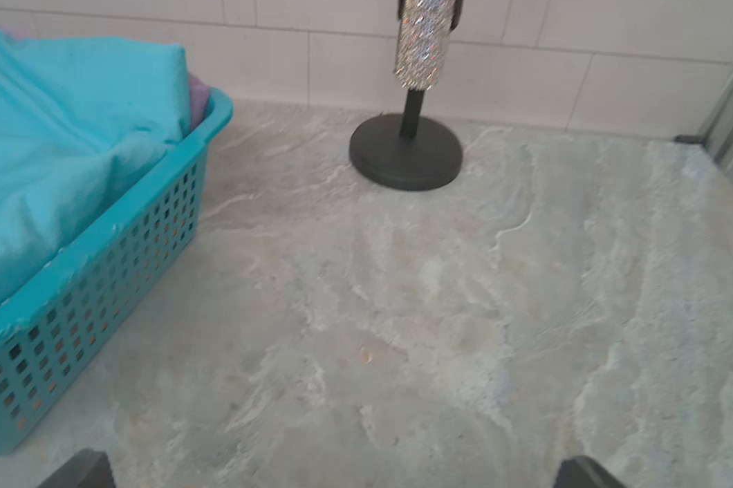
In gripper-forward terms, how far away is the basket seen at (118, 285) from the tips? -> Roughly 16.5 centimetres
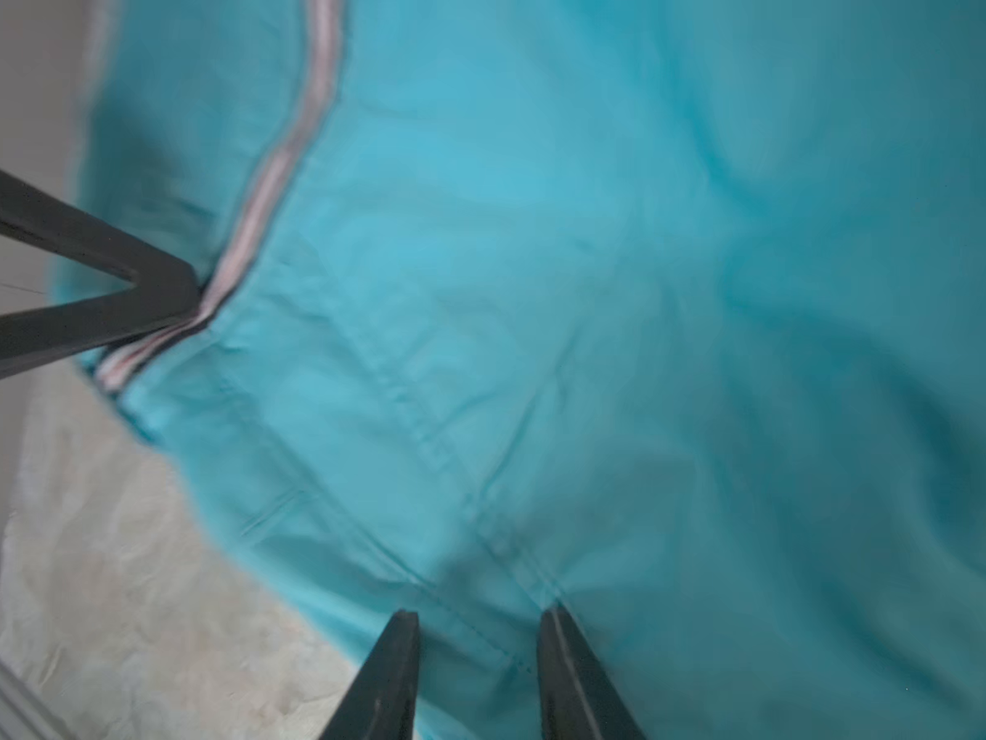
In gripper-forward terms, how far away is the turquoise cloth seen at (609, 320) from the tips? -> Roughly 4.2 centimetres
